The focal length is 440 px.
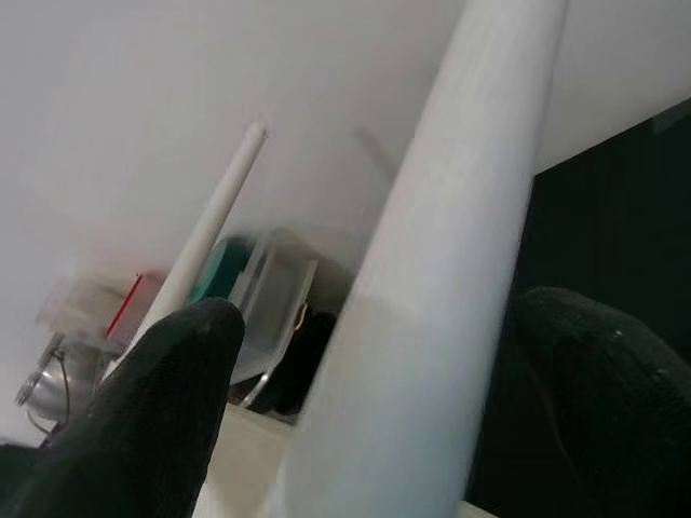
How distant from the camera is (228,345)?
0.300ft

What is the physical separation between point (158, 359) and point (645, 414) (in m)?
0.072

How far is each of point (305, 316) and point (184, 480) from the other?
878mm

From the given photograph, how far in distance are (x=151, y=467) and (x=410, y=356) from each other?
0.183 feet

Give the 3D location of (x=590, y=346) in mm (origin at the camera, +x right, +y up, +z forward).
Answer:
(38, -14, 73)

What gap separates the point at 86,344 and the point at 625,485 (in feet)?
4.004

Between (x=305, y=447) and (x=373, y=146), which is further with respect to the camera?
(x=373, y=146)

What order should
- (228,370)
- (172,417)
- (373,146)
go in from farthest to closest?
(373,146), (228,370), (172,417)

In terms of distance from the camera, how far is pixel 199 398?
0.248 feet

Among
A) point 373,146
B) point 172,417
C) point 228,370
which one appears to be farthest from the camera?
point 373,146

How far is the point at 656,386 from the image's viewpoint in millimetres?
62

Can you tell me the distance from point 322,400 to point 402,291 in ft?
0.106

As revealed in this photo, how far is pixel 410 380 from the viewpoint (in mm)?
96

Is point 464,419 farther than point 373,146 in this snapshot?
No

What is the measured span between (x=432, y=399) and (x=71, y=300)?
120.9 centimetres

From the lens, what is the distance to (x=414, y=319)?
0.343ft

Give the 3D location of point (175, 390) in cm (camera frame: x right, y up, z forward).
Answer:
(-2.8, -2.0, 6.9)

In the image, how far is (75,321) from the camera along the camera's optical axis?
3.443ft

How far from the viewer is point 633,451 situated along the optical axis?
0.212 ft

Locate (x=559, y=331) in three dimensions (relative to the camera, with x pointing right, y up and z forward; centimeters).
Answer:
(3.6, -1.3, 8.1)

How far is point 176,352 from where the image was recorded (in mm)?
73

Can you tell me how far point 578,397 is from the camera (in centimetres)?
7.5

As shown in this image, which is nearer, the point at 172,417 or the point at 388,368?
the point at 172,417
